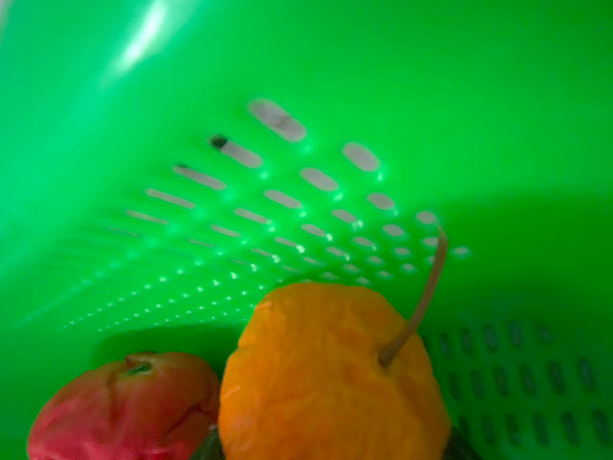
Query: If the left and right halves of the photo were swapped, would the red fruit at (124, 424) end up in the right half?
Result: Yes.
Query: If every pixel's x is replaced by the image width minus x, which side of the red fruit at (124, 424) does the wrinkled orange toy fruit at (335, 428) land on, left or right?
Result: Left.
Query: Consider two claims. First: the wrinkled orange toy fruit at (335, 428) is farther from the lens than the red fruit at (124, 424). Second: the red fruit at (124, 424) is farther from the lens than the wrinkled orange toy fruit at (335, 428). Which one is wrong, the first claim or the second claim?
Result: The first claim.
